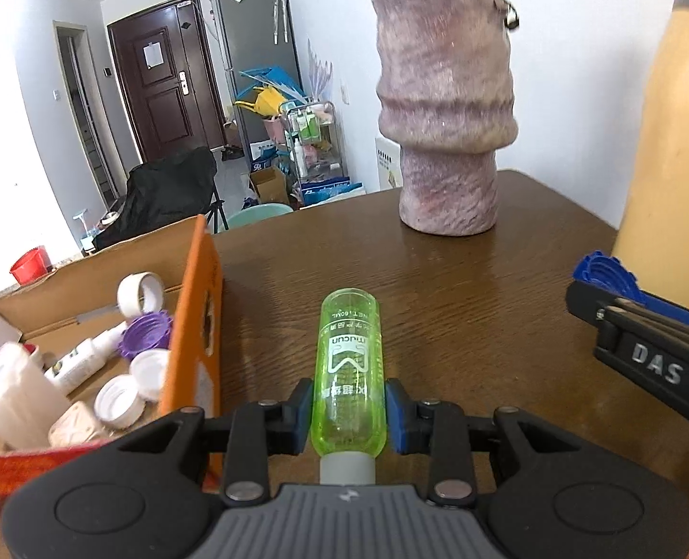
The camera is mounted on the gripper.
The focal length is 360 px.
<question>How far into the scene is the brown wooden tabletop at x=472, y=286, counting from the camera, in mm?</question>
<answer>279 mm.</answer>
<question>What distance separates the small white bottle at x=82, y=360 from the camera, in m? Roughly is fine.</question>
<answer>0.23 m.</answer>
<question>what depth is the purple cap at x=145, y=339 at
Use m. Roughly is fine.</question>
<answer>0.25 m.</answer>
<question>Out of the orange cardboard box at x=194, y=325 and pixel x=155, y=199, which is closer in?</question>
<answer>The orange cardboard box at x=194, y=325.</answer>
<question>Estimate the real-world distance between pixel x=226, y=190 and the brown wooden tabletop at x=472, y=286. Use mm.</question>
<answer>2789 mm.</answer>
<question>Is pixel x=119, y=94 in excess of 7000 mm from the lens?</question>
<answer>No.</answer>
